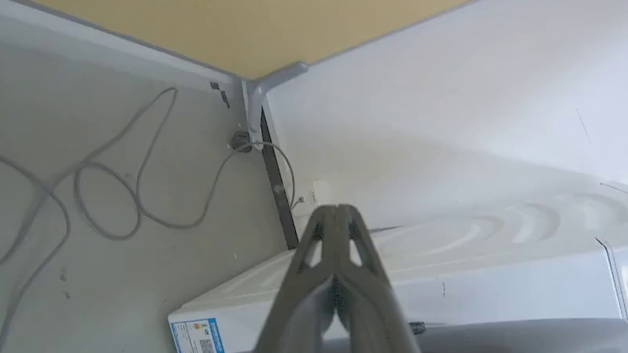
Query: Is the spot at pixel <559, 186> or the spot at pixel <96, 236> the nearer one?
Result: the spot at pixel <96, 236>
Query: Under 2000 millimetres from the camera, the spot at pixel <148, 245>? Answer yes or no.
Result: yes
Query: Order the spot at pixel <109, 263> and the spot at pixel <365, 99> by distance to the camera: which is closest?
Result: the spot at pixel <109, 263>
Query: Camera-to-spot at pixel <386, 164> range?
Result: around 1069 millimetres
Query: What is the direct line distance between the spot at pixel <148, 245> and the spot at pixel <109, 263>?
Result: around 86 millimetres
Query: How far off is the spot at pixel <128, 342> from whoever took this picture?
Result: around 665 millimetres
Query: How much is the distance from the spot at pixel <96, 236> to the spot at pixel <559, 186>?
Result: around 984 millimetres
